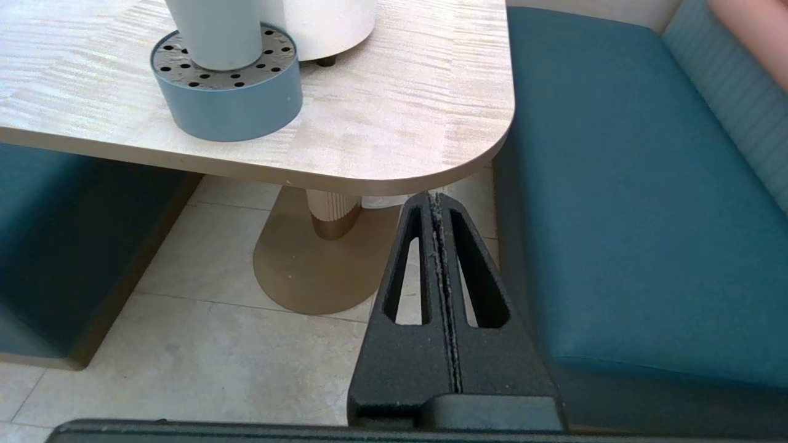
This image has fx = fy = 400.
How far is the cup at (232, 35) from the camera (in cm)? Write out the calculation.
True span: about 6.0 cm
Edge pixels: (181, 35), (260, 35)
Span in the image = 260 - 181 = 79 px
Distance from the camera = focal length * true span / span in the image = 400 * 6.0 / 79 = 30.4 cm
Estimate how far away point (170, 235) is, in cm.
116.3
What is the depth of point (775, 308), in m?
0.606
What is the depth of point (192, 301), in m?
1.037
